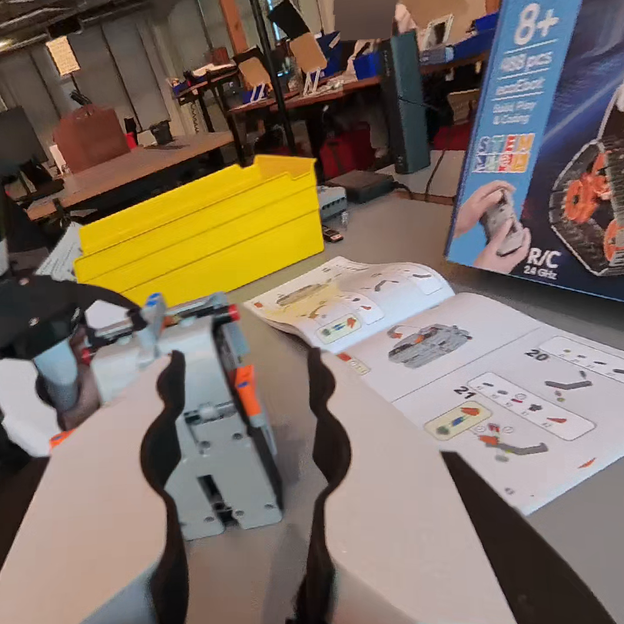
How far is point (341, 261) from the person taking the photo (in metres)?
0.545

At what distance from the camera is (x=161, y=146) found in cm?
236.1

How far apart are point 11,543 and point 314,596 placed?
0.159 m

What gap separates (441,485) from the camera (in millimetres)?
85

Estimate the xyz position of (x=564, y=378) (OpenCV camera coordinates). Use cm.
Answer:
(13.8, 4.1, 28.4)

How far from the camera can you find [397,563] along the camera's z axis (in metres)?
0.068

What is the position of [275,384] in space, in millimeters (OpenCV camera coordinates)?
(-31, 58, 357)

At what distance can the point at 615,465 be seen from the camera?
0.735 feet

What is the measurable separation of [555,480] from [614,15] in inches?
10.23

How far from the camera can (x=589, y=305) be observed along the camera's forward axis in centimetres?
34.7

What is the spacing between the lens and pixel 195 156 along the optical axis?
1.716m

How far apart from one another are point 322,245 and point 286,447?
34.8 centimetres

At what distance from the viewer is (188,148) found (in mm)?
1770
